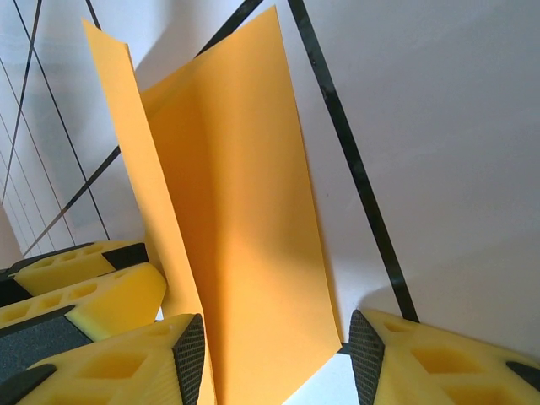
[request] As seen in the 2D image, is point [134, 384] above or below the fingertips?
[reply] Below.
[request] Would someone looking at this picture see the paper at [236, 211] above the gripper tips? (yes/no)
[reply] Yes.
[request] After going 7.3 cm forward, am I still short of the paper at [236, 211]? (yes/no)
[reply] No.
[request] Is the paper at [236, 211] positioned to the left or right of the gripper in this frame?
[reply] left
